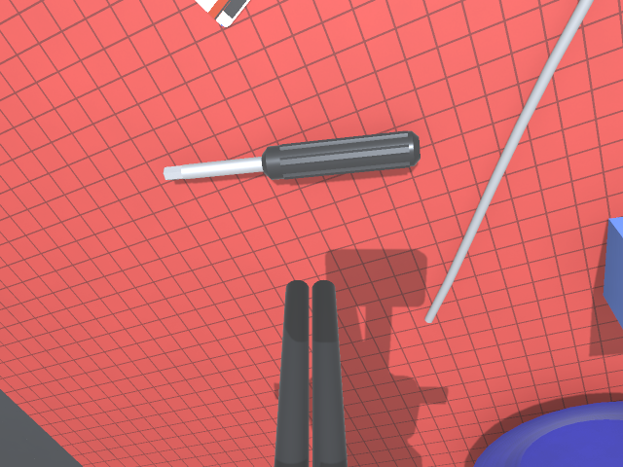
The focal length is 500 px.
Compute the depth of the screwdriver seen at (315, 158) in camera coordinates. 23.2 cm
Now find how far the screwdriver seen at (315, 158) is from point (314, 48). 4.9 cm
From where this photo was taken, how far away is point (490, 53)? 21.5 cm
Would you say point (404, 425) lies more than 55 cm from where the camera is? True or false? false
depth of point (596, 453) 34.6 cm
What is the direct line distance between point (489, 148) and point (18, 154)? 24.5 cm
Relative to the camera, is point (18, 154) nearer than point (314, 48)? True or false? false
